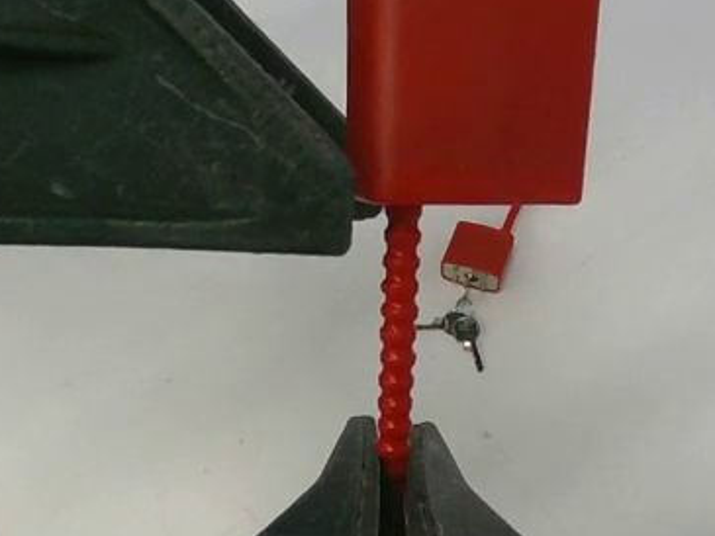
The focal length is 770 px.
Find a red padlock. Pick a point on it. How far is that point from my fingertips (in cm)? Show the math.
Where the fingertips would meet: at (397, 441), depth ≈ 14.9 cm
Red padlock: at (469, 92), depth ≈ 9.9 cm
Forward = object depth − fingertip depth = 9.9 − 14.9 = -5.0 cm
Right of the fingertips ≈ 1.0 cm
Down from the fingertips ≈ -5.1 cm
Straight-line distance = √(forward² + right² + down²) = √((-5.0)² + 1.0² + (-5.1)²) = 7.2 cm
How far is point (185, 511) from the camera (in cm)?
37.8
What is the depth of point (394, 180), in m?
0.10
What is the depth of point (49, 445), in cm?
40.4
